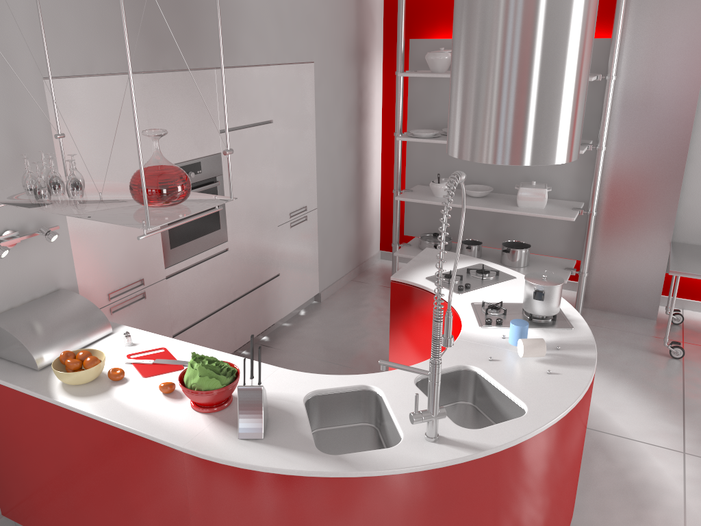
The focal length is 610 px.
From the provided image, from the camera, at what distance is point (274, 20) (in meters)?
4.17

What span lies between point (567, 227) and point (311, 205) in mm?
2205

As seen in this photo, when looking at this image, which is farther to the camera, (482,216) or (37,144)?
(482,216)

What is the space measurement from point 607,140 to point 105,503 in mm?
4281

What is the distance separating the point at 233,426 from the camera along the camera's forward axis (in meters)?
2.19

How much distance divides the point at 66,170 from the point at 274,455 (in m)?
1.57

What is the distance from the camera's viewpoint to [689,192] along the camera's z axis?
15.4 feet

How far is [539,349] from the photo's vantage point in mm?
2580

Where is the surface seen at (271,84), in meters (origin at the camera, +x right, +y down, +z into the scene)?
(-0.55, -1.25, 4.26)

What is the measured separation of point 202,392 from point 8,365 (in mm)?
1020

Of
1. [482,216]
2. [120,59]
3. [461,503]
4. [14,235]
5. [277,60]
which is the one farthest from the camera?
[482,216]

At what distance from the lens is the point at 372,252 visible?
631cm

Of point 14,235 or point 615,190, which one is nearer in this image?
point 14,235

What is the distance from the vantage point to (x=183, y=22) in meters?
3.42

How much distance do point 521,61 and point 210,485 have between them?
2099 mm

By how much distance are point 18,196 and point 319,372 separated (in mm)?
2436

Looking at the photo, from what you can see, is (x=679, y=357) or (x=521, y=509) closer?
(x=521, y=509)

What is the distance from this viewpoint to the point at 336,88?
509 centimetres

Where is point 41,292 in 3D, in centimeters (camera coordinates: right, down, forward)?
(-146, 14, 287)

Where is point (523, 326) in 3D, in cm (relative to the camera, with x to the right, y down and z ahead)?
(76, 28, 268)

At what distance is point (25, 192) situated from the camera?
2.33m

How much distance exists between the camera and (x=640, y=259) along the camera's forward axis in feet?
16.2

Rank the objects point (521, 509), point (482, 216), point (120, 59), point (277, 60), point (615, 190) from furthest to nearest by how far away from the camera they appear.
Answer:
point (482, 216)
point (615, 190)
point (277, 60)
point (120, 59)
point (521, 509)
